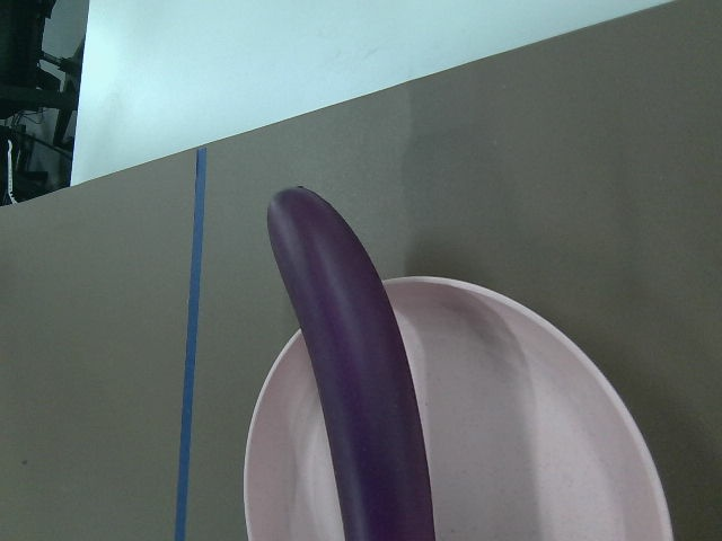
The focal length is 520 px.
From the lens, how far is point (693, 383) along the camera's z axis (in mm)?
201

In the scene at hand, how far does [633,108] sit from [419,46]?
0.733 ft

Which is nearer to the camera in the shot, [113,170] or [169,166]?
[169,166]

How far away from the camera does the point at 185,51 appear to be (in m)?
0.584

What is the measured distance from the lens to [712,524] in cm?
19.2

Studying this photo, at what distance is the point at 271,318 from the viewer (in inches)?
12.95

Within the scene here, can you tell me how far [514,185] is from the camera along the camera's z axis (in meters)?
0.251

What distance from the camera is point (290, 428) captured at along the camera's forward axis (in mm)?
290

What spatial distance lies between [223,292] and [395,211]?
140 mm

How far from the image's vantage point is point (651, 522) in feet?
0.602

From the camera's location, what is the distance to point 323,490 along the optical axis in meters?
0.284

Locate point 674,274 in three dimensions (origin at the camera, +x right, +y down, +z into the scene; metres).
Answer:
(0.126, 0.001, 0.210)

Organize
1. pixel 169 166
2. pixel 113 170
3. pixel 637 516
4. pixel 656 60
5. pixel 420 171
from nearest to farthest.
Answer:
pixel 637 516 → pixel 656 60 → pixel 420 171 → pixel 169 166 → pixel 113 170

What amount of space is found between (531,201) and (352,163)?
11.0 centimetres

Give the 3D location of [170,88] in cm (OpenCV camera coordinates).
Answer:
(-21.4, -20.8, 59.0)

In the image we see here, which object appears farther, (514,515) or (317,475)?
(317,475)

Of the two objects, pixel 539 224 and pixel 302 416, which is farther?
pixel 302 416

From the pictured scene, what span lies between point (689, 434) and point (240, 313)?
9.96 inches

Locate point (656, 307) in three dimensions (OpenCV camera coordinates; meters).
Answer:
(0.120, 0.014, 0.212)

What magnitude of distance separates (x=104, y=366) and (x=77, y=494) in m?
0.106

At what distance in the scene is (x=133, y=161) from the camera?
61.1 cm

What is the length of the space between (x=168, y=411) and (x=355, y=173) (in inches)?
8.53

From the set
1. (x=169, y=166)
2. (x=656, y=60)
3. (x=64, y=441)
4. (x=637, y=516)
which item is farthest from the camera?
(x=64, y=441)
